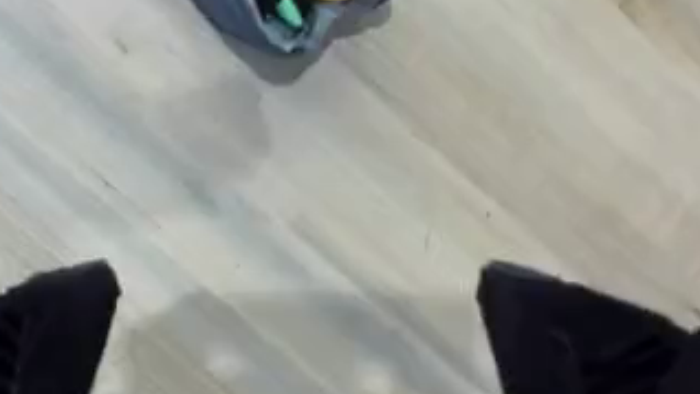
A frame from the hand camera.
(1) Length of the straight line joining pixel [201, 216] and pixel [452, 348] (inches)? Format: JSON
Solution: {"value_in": 6.4}
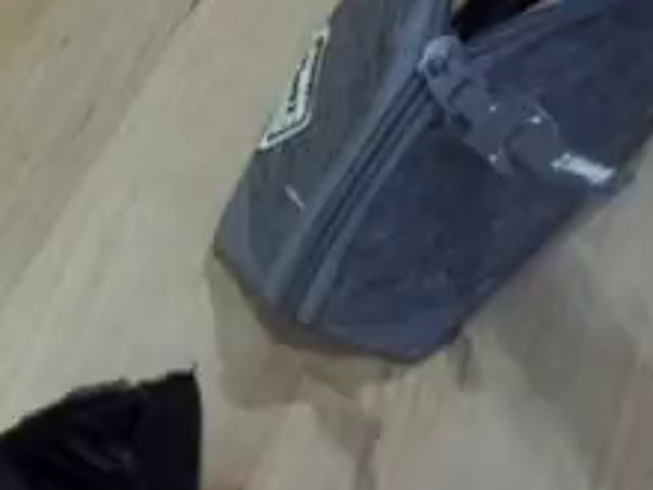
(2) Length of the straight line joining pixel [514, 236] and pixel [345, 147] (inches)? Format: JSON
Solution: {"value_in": 2.8}
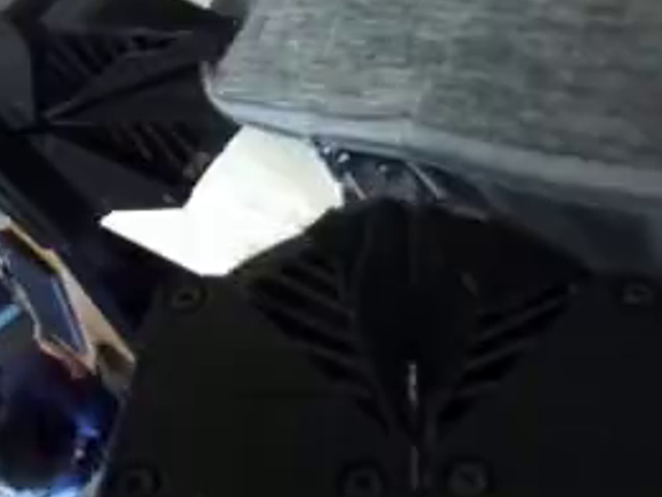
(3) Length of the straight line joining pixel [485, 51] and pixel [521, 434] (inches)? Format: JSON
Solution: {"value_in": 3.6}
